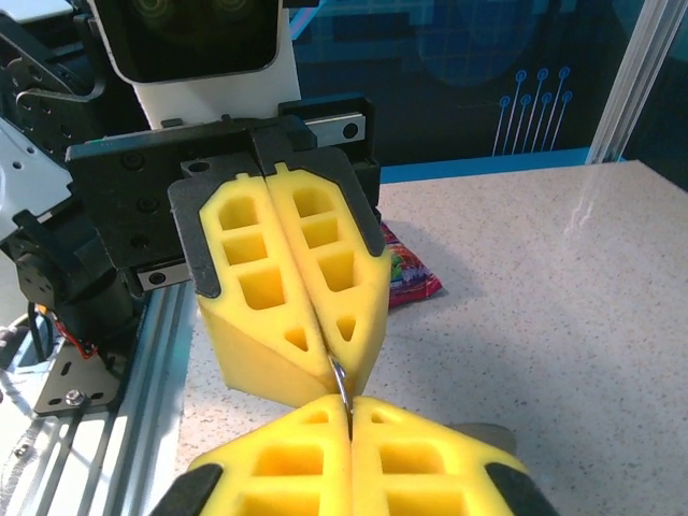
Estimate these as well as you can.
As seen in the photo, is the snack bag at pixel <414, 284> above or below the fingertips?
above
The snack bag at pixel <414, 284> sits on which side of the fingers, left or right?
right
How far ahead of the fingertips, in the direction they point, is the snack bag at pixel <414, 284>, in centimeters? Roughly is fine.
33
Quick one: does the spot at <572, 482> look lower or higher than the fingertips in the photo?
lower
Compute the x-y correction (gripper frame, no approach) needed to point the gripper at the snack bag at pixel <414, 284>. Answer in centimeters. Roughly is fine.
right: 7, then down: 15
